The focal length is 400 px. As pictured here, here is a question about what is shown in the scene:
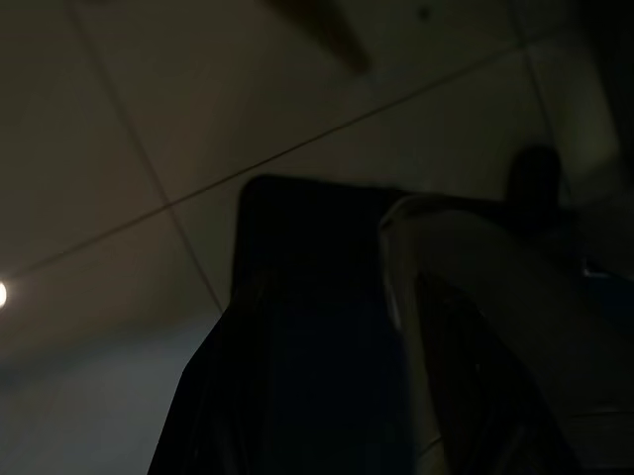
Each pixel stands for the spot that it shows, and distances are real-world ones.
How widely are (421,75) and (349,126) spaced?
0.119 metres

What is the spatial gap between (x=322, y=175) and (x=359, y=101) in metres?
0.115

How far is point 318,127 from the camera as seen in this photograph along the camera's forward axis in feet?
1.864

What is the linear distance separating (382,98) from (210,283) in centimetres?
38.0

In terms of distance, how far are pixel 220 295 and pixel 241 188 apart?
17.3cm

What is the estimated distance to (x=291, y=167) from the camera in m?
0.575

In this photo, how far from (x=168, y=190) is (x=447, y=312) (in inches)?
22.70

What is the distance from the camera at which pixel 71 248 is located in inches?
24.72

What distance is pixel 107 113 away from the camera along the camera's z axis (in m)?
0.581

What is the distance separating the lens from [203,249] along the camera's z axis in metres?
0.616

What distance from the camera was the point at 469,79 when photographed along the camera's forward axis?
54.2cm

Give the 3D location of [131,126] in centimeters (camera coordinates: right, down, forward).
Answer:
(-27.5, -16.6, 58.2)

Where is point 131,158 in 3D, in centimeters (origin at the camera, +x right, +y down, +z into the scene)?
(-27.8, -11.9, 58.9)

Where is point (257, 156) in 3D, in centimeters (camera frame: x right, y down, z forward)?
(-8.8, -12.0, 58.2)

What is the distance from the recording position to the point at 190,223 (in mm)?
609

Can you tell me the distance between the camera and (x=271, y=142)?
57.8cm

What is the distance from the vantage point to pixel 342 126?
1.856 ft

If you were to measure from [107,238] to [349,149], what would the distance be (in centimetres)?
40.0
